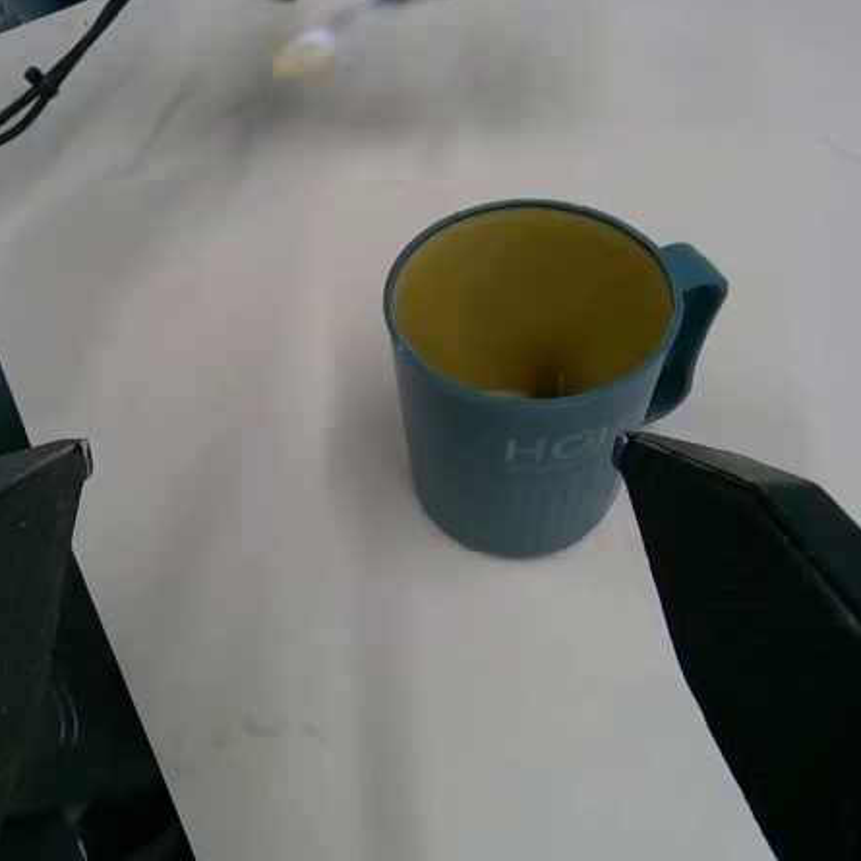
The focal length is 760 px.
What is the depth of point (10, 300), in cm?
37.2
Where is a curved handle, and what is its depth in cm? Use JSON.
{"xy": [703, 285], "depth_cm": 22.2}
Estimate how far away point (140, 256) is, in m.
0.38
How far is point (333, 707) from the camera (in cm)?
23.8
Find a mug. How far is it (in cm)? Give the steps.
Location: (509, 298)
Edge pixels: (458, 541), (587, 209)
Span in pixels = sqrt((587 - 458)^2 + (541 - 209)^2) = 356 px
Actual span: about 11.3 cm
Depth = focal length * actual span / span in pixels = 760 * 11.3 / 356 = 24.1 cm
